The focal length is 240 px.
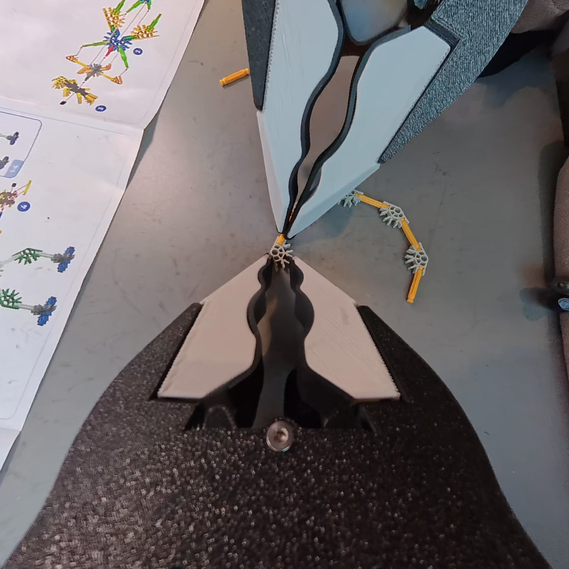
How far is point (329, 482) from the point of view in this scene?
0.149 ft

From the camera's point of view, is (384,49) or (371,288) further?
(371,288)

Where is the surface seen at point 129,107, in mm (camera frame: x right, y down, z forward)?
(-112, -128, 173)

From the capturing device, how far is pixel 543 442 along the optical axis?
14.2 centimetres

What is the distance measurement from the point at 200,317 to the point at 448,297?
0.158m

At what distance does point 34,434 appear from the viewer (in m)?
0.120

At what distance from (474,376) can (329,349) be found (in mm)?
131

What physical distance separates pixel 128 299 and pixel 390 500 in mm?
150

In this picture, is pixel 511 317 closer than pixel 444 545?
No

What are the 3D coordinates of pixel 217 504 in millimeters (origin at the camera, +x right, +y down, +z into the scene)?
(-12, 39, 43)

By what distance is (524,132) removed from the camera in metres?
0.203

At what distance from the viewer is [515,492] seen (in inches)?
5.29

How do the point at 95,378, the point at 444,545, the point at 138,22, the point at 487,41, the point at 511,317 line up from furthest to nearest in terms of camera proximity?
1. the point at 138,22
2. the point at 511,317
3. the point at 95,378
4. the point at 487,41
5. the point at 444,545

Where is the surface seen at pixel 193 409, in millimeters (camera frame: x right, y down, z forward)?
(-23, 32, 61)

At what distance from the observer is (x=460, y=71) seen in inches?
3.36

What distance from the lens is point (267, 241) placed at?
0.518ft

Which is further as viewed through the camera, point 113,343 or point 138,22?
point 138,22

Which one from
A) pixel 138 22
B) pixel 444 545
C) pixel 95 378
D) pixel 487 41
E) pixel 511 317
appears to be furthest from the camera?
pixel 138 22

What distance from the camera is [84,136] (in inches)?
6.42

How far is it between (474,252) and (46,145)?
0.303 metres

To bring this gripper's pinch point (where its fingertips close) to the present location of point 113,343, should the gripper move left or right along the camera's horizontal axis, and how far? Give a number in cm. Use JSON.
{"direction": "left", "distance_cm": 9.6}

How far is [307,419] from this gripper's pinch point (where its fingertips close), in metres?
0.093

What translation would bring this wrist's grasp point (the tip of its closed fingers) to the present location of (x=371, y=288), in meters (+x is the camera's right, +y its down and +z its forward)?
(0.057, 0.017, 0.004)

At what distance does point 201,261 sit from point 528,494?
23.2 centimetres

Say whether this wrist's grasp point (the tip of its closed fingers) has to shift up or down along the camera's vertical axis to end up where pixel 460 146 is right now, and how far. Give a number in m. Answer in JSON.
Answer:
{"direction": "up", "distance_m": 0.097}

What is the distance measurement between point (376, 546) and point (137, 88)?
10.43 inches

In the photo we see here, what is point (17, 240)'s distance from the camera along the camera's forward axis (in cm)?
14.2
